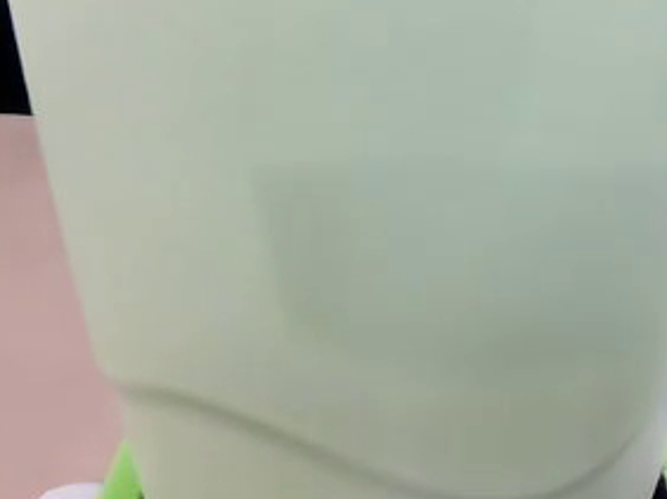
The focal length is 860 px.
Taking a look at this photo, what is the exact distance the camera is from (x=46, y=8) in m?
0.068

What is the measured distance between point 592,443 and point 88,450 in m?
0.492

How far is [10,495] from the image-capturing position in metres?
0.483

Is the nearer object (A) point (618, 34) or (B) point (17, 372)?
(A) point (618, 34)

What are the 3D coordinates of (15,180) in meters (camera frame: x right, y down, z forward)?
(-0.324, -0.065, 0.835)

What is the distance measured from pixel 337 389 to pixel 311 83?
2.8 centimetres

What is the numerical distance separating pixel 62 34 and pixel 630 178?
0.049m

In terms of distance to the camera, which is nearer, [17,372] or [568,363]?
[568,363]

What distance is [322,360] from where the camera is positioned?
0.246 feet

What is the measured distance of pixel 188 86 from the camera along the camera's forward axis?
6.5cm

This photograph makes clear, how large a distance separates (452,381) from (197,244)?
0.083 ft

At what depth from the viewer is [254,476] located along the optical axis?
0.279ft

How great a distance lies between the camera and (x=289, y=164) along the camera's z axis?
66mm

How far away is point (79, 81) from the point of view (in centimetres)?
7.0

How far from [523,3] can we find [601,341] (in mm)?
34

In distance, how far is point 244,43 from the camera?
2.43 inches

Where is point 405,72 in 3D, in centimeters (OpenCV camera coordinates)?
(0.5, -1.3, 6.1)

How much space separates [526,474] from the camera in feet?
0.273

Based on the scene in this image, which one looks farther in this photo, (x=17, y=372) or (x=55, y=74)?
(x=17, y=372)

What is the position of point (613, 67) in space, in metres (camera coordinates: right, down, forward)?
(0.021, -0.013, 0.062)
